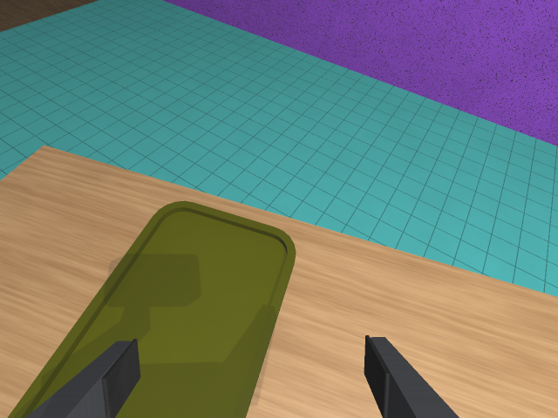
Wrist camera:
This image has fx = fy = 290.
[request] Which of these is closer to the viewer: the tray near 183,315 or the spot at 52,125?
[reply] The tray near 183,315
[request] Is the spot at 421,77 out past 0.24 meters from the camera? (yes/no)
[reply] Yes
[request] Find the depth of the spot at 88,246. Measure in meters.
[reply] 0.267 meters
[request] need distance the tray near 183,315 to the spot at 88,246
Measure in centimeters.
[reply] 11.7 centimeters
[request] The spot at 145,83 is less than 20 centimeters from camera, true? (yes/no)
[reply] No
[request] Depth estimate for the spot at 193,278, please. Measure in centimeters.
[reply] 25.1 centimeters
